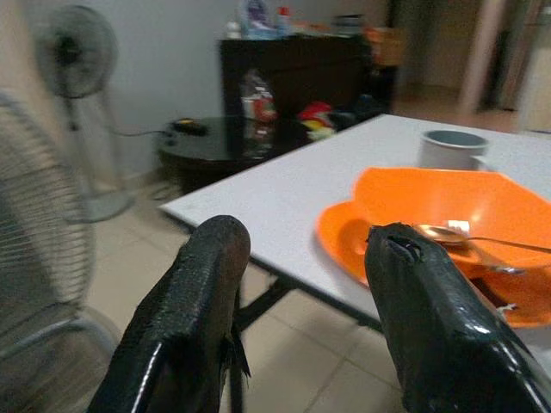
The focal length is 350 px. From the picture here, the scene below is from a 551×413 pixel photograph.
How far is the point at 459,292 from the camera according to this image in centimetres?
6.3

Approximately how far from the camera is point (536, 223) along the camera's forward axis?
0.334 m

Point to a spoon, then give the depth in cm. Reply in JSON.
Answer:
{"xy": [461, 239], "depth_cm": 35.3}

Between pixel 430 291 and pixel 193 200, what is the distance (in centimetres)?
45.4

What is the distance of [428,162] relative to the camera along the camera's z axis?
48.2 centimetres

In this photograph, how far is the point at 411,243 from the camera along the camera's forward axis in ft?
0.259

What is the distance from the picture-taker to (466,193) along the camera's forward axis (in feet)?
1.297

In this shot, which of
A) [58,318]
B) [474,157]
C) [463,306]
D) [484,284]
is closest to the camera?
[463,306]

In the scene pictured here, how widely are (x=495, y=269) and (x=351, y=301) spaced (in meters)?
0.129

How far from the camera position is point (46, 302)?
0.573 m

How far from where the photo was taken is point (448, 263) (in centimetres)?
7.1

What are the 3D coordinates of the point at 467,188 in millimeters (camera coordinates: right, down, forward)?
(214, -20, 397)

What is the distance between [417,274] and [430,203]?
14.15 inches

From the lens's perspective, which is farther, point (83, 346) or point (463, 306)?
point (83, 346)

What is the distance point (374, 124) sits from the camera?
2.755ft

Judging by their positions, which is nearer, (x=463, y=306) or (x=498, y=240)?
(x=463, y=306)

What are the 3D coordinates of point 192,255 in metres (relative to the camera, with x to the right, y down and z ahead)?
(-0.018, 0.010, 0.073)

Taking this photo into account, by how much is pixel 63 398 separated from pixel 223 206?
0.358 metres
